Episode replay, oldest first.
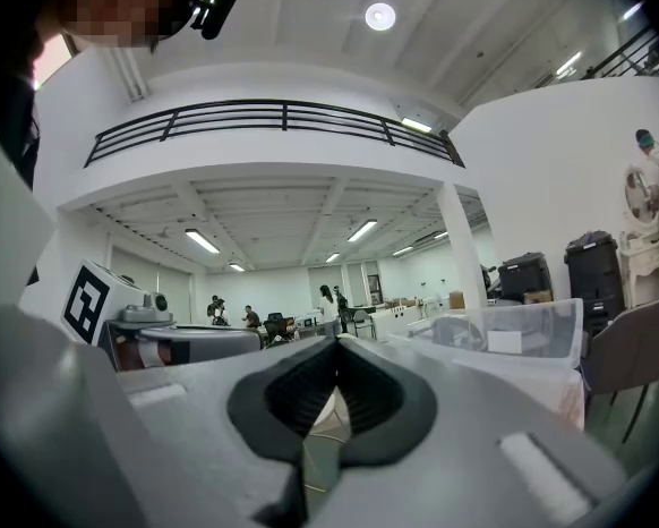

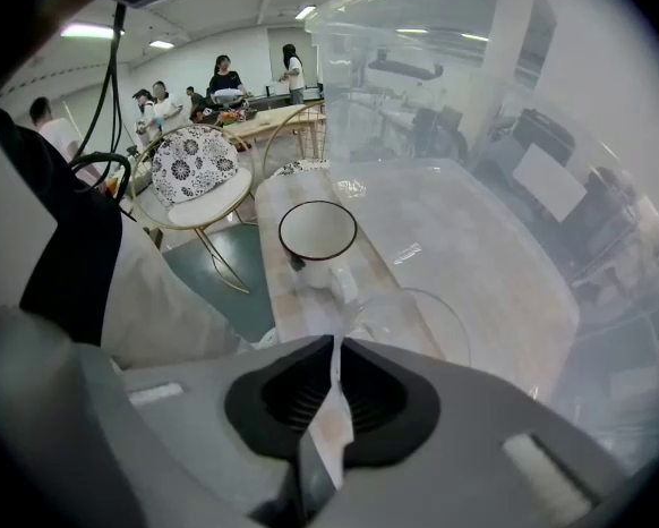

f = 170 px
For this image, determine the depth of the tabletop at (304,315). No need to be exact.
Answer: About 21 cm
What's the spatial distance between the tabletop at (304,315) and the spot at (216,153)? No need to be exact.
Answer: About 91 cm
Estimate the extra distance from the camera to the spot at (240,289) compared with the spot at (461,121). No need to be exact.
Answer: About 63 cm
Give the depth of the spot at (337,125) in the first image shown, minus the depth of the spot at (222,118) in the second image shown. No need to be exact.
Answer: 94 cm
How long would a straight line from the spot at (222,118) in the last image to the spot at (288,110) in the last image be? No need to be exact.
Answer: About 79 cm
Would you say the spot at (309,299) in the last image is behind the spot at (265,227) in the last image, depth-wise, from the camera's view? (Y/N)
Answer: N
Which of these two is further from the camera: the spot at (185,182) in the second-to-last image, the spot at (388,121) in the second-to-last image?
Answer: The spot at (388,121) in the second-to-last image
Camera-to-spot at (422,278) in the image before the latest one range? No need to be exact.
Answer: About 542 cm
